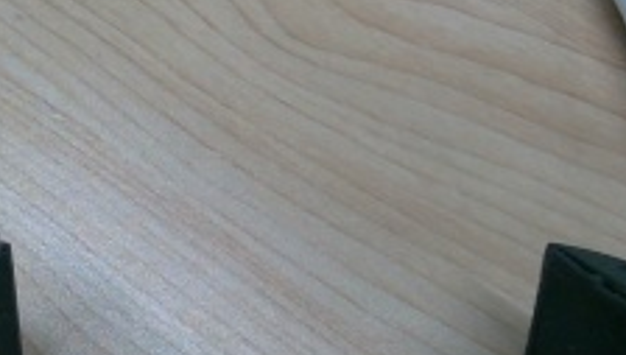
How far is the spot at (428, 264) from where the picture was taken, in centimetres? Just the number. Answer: 11.1
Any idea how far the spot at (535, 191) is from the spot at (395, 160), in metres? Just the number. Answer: 0.027
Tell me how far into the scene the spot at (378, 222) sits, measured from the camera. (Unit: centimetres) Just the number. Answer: 11.5
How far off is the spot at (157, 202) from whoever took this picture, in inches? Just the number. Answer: 4.4
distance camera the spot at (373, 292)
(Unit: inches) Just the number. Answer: 4.2
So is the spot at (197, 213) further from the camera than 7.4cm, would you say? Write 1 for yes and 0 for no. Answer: 1
